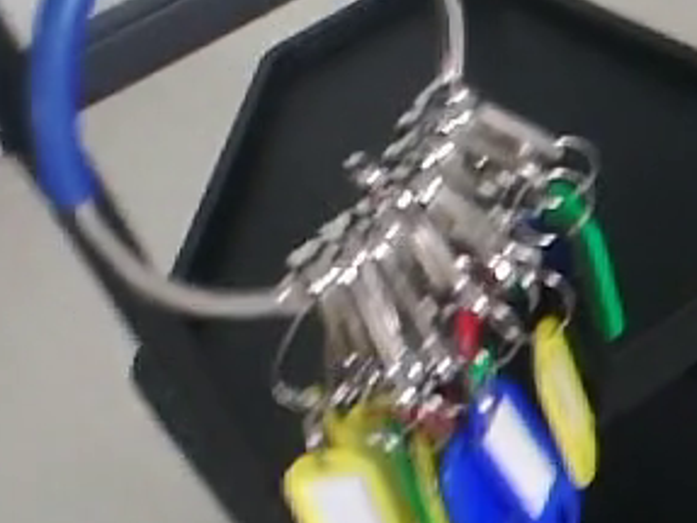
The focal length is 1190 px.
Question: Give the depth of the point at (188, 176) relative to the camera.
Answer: 31.6 inches.

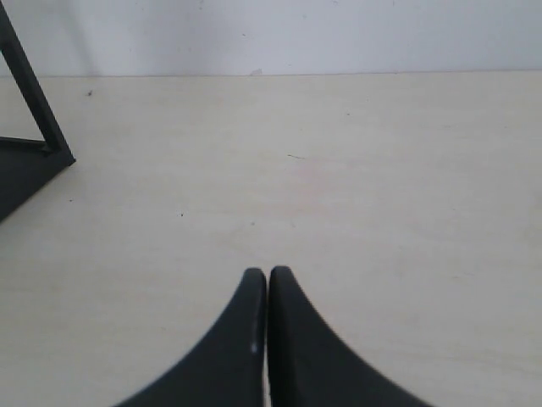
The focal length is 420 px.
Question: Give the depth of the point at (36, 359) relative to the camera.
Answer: 12.1 inches.

